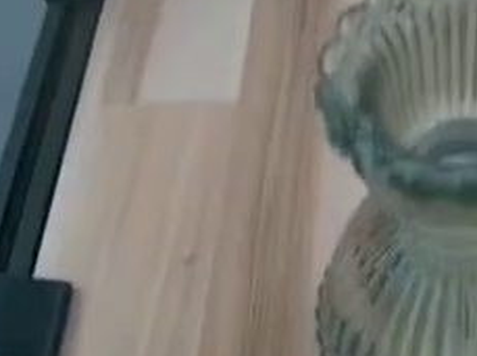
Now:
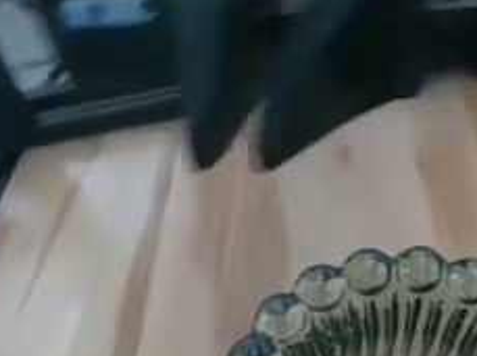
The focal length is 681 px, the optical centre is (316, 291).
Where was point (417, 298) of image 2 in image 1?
moved
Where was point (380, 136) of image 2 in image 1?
out of view
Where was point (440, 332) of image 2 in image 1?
moved
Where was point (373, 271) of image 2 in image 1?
moved
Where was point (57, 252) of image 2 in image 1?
out of view
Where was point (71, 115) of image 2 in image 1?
out of view
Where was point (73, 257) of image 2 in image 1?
out of view
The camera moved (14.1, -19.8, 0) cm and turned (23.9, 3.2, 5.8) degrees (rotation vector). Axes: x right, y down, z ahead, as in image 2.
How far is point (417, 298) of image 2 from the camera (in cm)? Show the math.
Match in image 1: it moved, so can't triangulate
Depth ≈ 8.2 cm
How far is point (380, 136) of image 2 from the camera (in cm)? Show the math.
Match in image 1: out of view, so can't triangulate
Depth ≈ 49.2 cm
